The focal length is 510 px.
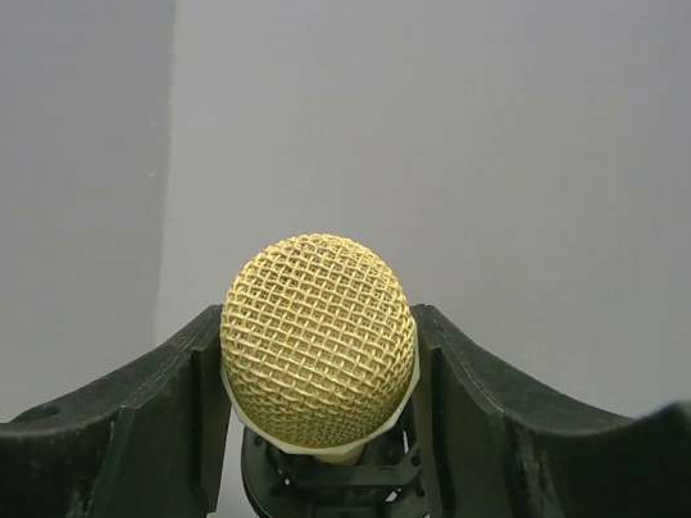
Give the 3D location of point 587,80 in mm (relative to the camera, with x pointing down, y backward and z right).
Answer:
(-90, -251, 122)

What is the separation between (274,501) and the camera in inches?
9.58

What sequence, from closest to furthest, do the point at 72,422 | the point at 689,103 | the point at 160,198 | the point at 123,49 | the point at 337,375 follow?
the point at 72,422 < the point at 337,375 < the point at 689,103 < the point at 123,49 < the point at 160,198

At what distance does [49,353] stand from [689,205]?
46.7 centimetres

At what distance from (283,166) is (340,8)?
111 mm

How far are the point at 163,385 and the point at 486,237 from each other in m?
0.243

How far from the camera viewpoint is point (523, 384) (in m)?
0.086

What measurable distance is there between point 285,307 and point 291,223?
26.0 cm

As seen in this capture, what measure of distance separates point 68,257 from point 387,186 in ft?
0.864

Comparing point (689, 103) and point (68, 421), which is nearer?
point (68, 421)

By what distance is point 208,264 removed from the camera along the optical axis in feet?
1.419

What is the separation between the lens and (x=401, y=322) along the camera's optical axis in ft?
0.393

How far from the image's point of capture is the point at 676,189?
0.802 feet

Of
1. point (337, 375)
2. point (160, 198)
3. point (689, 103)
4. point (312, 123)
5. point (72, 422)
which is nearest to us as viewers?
point (72, 422)

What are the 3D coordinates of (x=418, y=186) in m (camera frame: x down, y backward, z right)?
(-0.045, -0.312, 0.045)

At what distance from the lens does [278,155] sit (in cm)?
36.0

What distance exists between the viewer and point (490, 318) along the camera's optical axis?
312 mm

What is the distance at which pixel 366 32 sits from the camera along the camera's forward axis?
303mm

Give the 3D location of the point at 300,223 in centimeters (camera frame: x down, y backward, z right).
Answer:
(-2.6, -36.8, -3.3)

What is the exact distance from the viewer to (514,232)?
0.290 metres

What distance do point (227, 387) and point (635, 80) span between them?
239 mm

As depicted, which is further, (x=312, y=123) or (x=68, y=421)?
(x=312, y=123)

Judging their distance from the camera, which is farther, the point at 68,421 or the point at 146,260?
the point at 146,260
